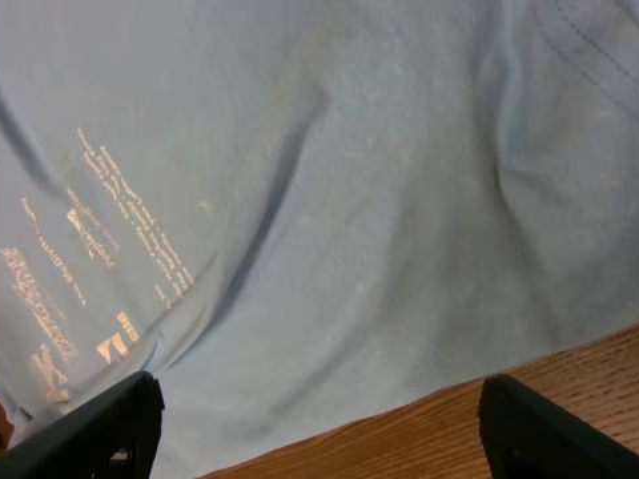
fingers to the fabric @ (437, 177) forward along the gripper's axis (millimetres):
83
wrist-cam vertical offset from the gripper axis to the fabric @ (437, 177) (millimetres; use signs: + is up):
25
required lateral move for the fabric @ (437, 177):
right
